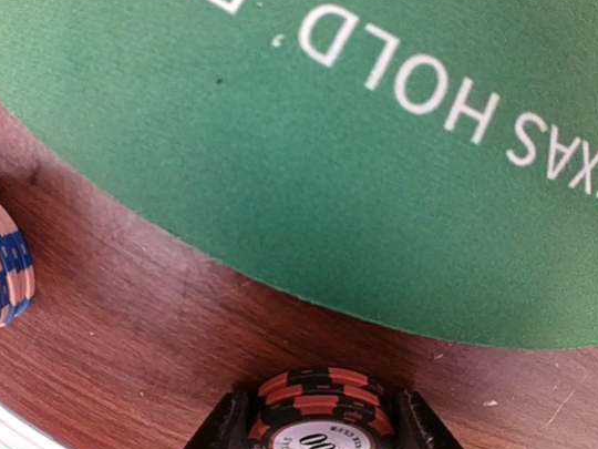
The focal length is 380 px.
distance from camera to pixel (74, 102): 6.4 centimetres
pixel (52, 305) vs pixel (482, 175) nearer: pixel (482, 175)
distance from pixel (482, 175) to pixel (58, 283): 10.3 centimetres
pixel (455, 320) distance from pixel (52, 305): 10.4 centimetres
